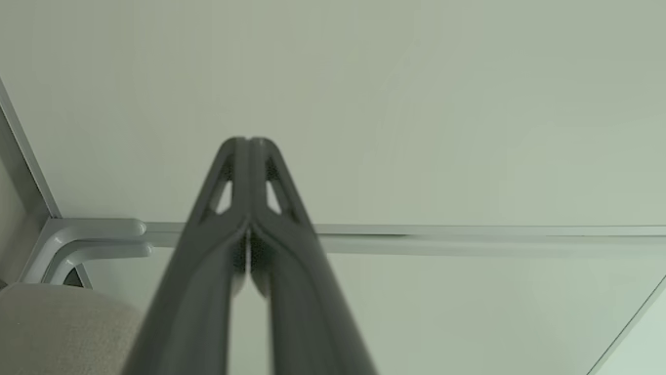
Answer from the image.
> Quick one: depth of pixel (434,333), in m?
1.134 metres
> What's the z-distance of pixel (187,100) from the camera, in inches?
26.0 inches
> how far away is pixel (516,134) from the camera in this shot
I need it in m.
0.751 metres
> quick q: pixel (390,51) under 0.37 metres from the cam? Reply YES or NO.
NO
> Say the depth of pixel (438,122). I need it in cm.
72.6 centimetres
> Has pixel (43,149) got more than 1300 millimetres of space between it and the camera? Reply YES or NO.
NO
